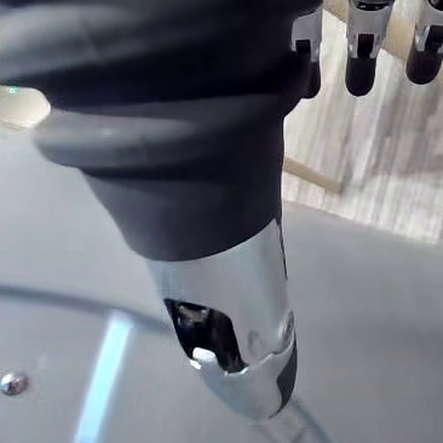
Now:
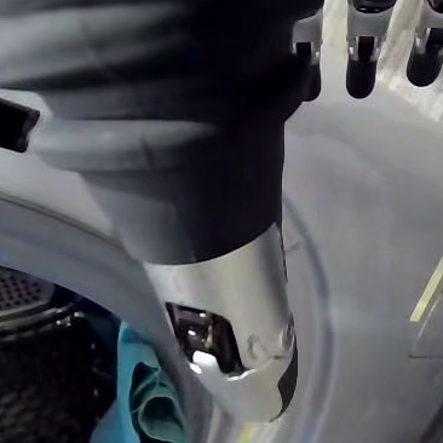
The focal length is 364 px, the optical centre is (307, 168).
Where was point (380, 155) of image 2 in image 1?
[375, 297]
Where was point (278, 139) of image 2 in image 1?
on the gripper
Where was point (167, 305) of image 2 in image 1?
on the gripper
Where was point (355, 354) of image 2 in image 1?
out of view
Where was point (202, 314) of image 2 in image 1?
on the gripper
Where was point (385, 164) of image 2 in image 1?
[383, 305]
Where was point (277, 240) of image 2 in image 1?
on the gripper
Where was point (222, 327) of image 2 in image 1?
on the gripper
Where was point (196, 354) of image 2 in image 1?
on the gripper
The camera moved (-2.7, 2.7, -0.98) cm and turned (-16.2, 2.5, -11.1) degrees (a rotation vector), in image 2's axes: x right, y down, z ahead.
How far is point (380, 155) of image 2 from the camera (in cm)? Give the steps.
Match in image 1: (375, 297)
Lens distortion: small
Corrected for the turn = (375, 297) rotated by (16.2, -2.5, 11.1) degrees = (340, 198)
Shift in y = 198 - 155 = 43 px
Pixels from centre = 198 - 168 = 30 px
Depth = (focal length * move down - pixels from centre * move ahead) / shift = (364 * 2.7 - 30 * (-0.98)) / 43 = (982.8 - (-29.4)) / 43 = 1012.2 / 43 = 23.5 cm
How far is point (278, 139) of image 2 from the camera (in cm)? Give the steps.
Match in image 1: it moves with the camera, so can't triangulate
Depth by eye: about 6.4 cm
